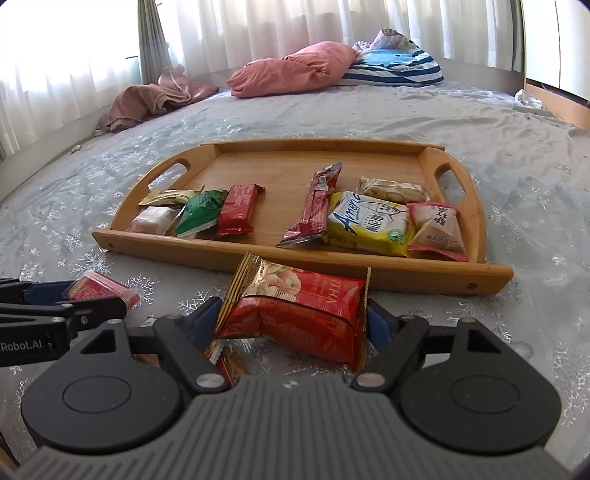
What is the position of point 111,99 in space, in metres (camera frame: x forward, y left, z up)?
(1.185, 1.026, 0.773)

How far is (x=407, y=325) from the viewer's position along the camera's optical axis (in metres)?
0.083

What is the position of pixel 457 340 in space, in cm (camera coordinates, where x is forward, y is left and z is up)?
(7.0, -5.1, -3.2)

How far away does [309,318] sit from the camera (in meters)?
0.116

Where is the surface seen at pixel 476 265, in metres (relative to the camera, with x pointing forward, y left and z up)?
(0.150, -0.120, -0.020)

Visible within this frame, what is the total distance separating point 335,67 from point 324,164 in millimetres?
820

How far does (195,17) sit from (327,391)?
1972mm

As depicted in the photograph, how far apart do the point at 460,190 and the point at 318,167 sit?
17.0 centimetres

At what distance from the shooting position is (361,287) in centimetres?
13.1

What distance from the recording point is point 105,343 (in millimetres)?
71

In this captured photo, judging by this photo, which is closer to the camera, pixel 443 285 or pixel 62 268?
pixel 443 285

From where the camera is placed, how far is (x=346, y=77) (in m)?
1.029

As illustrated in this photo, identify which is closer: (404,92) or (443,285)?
(443,285)

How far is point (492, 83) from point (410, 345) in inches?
70.60

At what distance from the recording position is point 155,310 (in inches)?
7.13

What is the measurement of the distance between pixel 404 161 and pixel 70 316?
1.221 feet

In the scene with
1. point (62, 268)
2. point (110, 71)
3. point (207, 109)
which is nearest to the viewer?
point (62, 268)

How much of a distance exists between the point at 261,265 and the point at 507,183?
31.9 centimetres

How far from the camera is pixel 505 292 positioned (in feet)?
0.490

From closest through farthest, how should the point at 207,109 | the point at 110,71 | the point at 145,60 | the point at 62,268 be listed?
1. the point at 62,268
2. the point at 207,109
3. the point at 110,71
4. the point at 145,60

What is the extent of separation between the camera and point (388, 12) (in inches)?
42.62

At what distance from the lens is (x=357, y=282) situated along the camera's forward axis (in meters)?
0.131

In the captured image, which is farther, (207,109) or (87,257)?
(207,109)
